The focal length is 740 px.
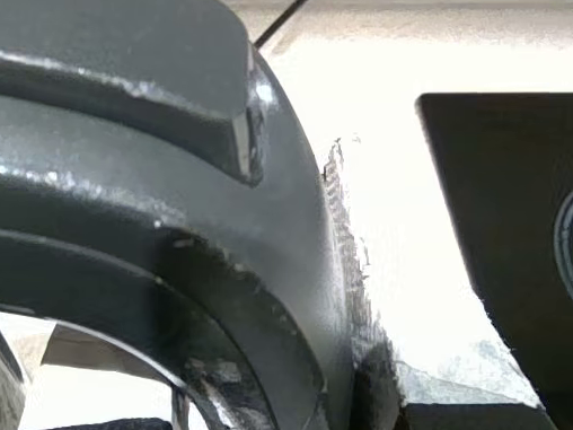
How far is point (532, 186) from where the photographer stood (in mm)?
553

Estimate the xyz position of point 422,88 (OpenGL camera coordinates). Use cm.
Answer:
(10.7, 10.2, -61.0)

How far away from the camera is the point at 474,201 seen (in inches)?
21.28

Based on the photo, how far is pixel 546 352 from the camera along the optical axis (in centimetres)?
47.0

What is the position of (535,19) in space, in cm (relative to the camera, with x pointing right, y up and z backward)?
(20.3, 16.2, -63.9)

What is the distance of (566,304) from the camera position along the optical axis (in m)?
0.493

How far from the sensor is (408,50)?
0.629 meters

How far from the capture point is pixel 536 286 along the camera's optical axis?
500 mm

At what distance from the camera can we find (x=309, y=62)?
617 mm

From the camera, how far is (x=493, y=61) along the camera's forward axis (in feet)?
2.087

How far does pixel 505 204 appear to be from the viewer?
1.772 ft
